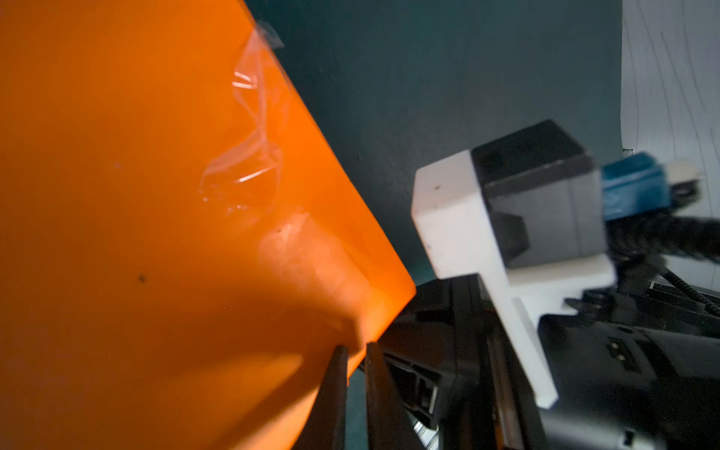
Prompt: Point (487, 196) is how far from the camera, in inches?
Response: Point (487, 196) sits about 2.7 inches away.

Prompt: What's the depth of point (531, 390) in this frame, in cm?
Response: Point (531, 390) sits about 10.5 centimeters away.

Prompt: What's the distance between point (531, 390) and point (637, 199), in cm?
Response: Close to 8.0 centimeters.

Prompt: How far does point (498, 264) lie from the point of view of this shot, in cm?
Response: Its depth is about 7.4 centimeters.

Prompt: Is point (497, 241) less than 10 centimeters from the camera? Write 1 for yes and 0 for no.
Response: 1

